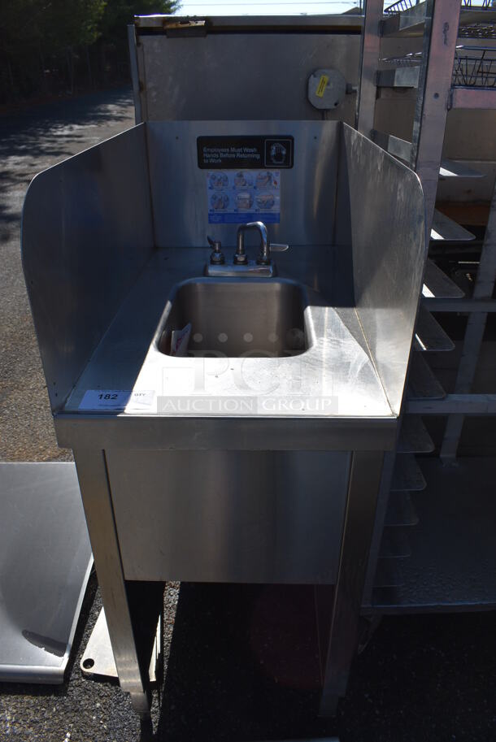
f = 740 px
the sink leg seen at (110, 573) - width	0.04 meters
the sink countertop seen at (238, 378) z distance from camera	1.22 meters
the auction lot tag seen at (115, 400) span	0.11 meters
